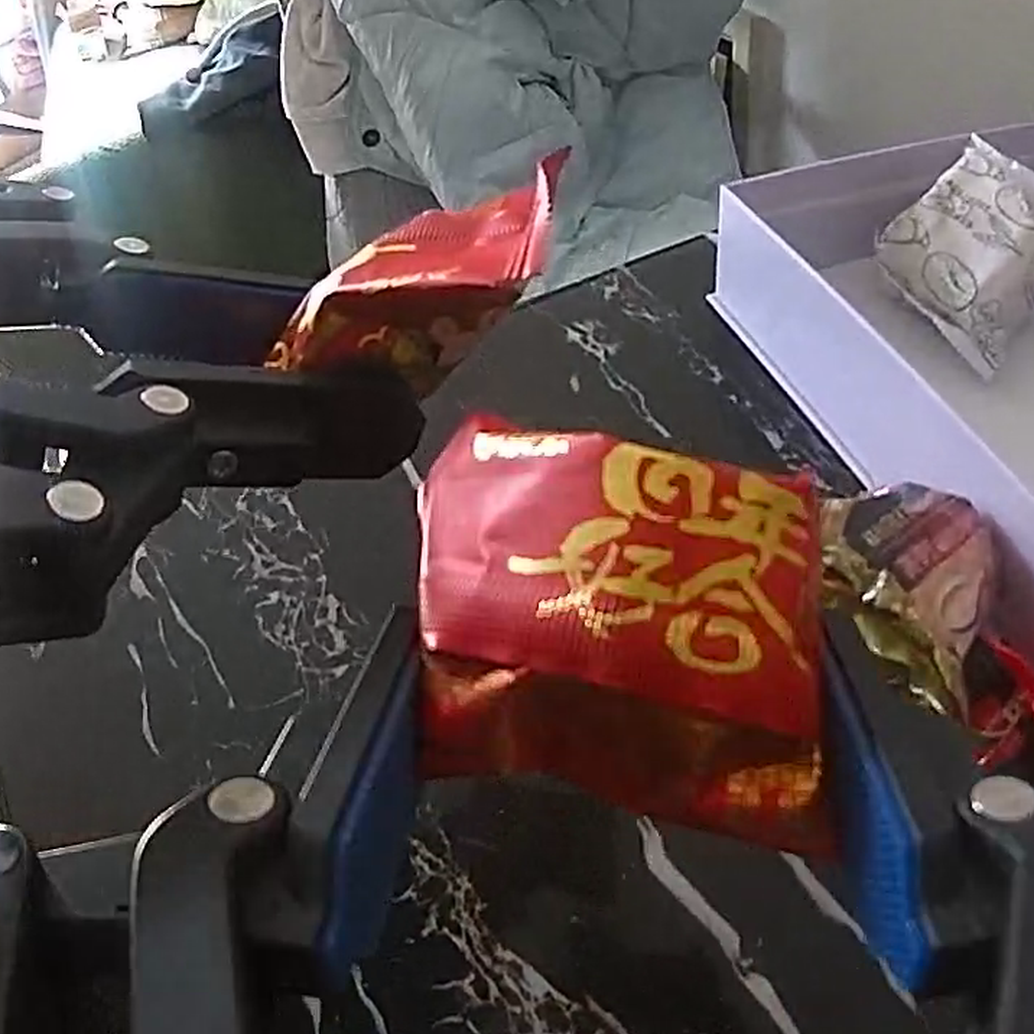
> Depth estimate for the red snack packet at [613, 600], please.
9.5 centimeters.
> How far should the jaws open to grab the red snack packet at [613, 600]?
4.9 centimeters.
